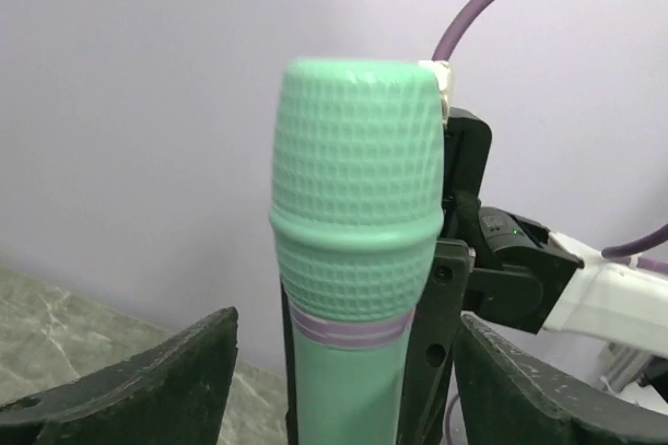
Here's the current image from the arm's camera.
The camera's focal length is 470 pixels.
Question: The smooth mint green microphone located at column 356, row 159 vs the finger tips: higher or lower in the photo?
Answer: Higher

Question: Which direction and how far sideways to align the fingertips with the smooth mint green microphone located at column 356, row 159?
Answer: Right: 0.005 meters

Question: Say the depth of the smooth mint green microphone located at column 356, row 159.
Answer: 0.099 meters

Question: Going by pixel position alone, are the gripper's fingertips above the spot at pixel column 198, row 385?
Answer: Yes

